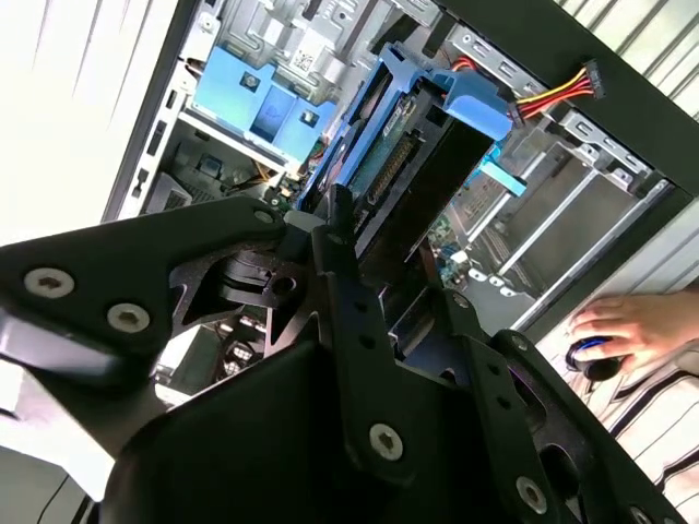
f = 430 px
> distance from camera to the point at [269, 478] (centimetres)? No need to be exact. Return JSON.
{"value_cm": 6}
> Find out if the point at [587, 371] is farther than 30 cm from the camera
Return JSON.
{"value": true}
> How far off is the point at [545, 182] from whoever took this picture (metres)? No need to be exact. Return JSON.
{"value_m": 0.47}
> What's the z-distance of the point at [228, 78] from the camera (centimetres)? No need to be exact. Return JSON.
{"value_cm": 27}
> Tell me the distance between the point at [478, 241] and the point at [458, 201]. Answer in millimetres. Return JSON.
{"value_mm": 43}
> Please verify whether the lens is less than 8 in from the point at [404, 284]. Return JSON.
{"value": true}
